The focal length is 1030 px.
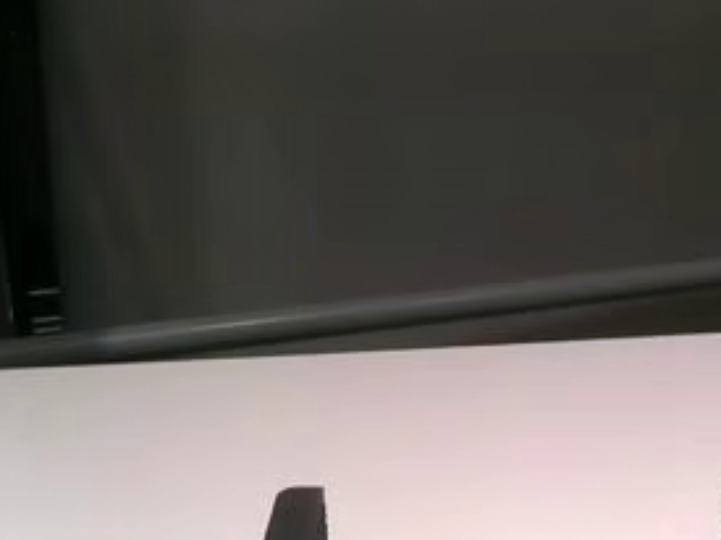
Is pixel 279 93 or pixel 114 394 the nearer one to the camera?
pixel 114 394

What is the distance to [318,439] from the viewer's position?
0.391 meters

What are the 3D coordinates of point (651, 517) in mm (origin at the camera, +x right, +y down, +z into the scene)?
(100, 85, 347)

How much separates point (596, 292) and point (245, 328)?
280 millimetres

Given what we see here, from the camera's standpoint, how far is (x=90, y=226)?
87.7 cm

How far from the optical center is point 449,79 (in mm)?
879

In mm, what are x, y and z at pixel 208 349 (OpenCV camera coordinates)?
(-101, 54, 716)

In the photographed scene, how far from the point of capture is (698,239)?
103.2cm

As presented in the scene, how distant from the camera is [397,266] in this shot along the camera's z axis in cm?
94.8

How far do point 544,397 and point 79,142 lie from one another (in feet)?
1.789

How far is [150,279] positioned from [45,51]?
0.672 ft

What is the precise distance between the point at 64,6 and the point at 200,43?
104 mm

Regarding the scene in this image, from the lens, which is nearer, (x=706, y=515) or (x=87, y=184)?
(x=706, y=515)

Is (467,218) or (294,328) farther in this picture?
(467,218)

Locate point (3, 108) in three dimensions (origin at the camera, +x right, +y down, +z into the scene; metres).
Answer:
(-0.277, -0.127, 0.837)

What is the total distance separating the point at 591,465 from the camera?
37.6 centimetres

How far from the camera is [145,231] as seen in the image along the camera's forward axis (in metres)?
0.878

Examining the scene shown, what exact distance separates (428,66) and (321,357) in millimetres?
478

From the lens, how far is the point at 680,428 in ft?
1.304

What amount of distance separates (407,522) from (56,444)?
0.437ft

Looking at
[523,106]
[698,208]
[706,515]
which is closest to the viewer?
[706,515]

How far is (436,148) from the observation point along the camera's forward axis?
0.905 meters

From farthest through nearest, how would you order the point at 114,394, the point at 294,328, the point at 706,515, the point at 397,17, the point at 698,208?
the point at 698,208, the point at 397,17, the point at 294,328, the point at 114,394, the point at 706,515
